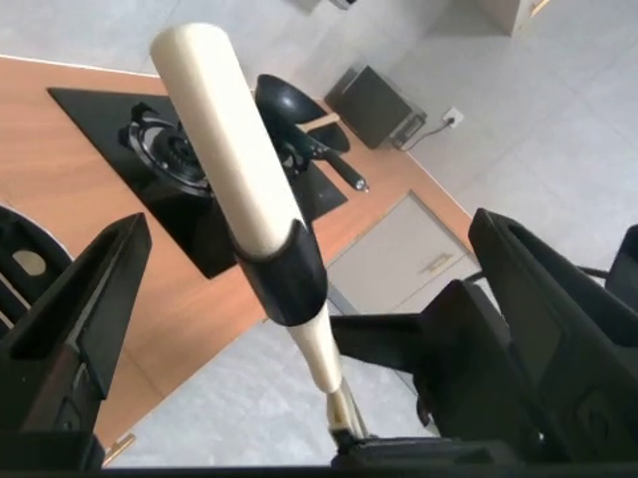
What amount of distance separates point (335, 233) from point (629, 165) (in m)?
1.32

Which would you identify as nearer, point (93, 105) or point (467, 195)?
point (93, 105)

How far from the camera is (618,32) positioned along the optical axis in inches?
63.02

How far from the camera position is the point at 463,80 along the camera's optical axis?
5.909ft

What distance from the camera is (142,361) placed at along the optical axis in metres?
0.49

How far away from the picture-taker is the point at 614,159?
67.16 inches

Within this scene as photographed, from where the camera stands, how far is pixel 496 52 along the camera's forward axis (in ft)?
5.70

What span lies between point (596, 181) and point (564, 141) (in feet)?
0.64

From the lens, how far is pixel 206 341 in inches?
23.07

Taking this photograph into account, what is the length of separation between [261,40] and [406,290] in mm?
1184

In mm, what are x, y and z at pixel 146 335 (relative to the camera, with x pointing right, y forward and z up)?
(-212, 512, -119)

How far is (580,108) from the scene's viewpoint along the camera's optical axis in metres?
1.70

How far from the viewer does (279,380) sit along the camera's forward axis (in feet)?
5.85

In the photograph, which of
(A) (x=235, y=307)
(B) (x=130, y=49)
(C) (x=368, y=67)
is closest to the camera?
(A) (x=235, y=307)

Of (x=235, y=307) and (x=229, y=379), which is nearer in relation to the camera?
(x=235, y=307)

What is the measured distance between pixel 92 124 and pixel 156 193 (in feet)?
0.55

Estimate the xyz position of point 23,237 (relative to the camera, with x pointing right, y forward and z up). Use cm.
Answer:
(-18.4, 25.2, 0.1)

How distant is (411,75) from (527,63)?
0.43m

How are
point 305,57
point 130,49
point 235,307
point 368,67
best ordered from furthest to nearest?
point 368,67
point 305,57
point 130,49
point 235,307

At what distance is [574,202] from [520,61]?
1.926ft

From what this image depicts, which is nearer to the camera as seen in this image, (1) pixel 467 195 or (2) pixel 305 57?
(2) pixel 305 57

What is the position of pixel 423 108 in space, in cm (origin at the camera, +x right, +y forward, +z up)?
(43.5, 188.0, 55.2)

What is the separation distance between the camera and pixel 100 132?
714 mm
